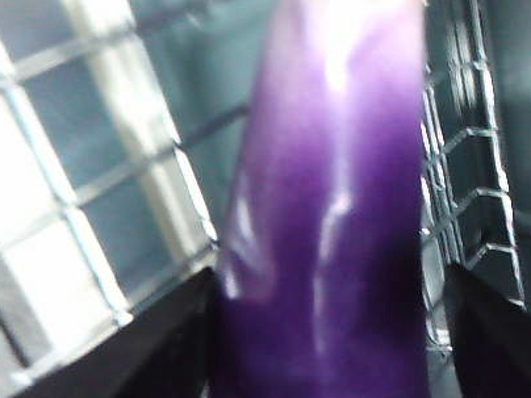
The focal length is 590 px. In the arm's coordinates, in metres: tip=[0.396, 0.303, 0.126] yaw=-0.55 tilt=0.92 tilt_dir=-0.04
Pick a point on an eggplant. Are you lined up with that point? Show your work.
Eggplant: pixel (321, 367)
Where the gripper would land if lowered vertically: (334, 285)
Error right in the image ≈ -0.018 m
Error up in the image ≈ -0.010 m
Image right, in the arm's axes = (cos(yaw), sin(yaw)) = (cos(-0.55), sin(-0.55)) = (0.853, -0.523)
Image up, in the arm's axes = (-sin(yaw), cos(yaw)) = (0.523, 0.853)
Move = error right * image right + error up * image up = -0.018 * (0.853, -0.523) + (-0.010) * (0.523, 0.853) = (-0.021, 0.001) m
Target = tip + move = (0.396, 0.303) + (-0.021, 0.001) = (0.375, 0.304) m
Distance to move = sqrt((-0.021)^2 + 0.001^2) = 0.021 m
Lined up (within 0.02 m)? 0.021 >= 0.02, so no
